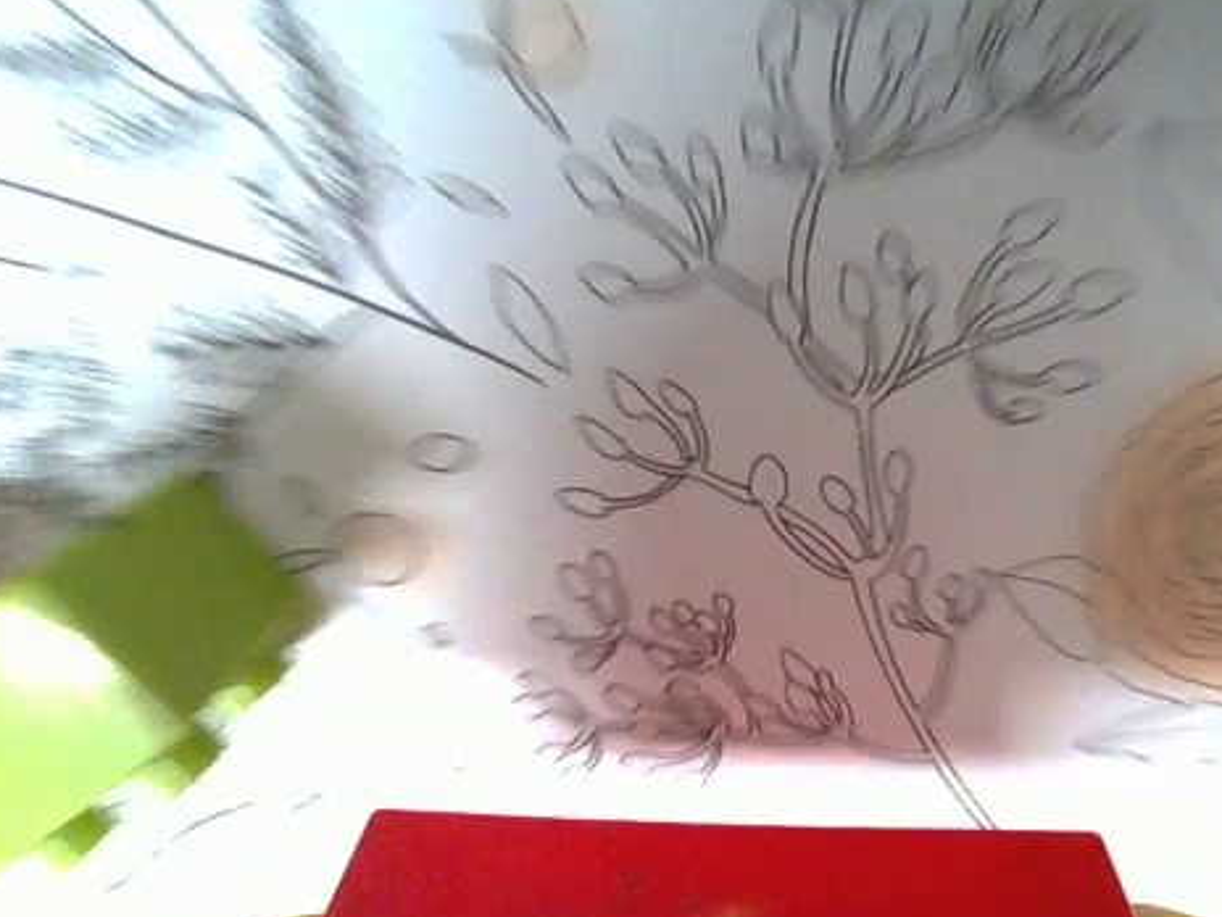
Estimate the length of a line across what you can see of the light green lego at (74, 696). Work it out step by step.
Physical size ~ 2.0 cm
Opposite edges: (3, 585), (132, 787)
Apparent size = sqrt((132 - 3)**2 + (787 - 585)**2) = 240 px
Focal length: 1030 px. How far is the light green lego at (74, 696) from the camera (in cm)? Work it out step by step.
Distance from the camera = focal length * physical size / apparent size = 1030 * 2.0 / 240 = 8.6 cm
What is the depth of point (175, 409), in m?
0.108
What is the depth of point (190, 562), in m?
0.101
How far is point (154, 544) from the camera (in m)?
0.098
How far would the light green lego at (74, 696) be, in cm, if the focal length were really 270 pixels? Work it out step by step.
Distance from the camera = focal length * physical size / apparent size = 270 * 2.0 / 240 = 2.2 cm
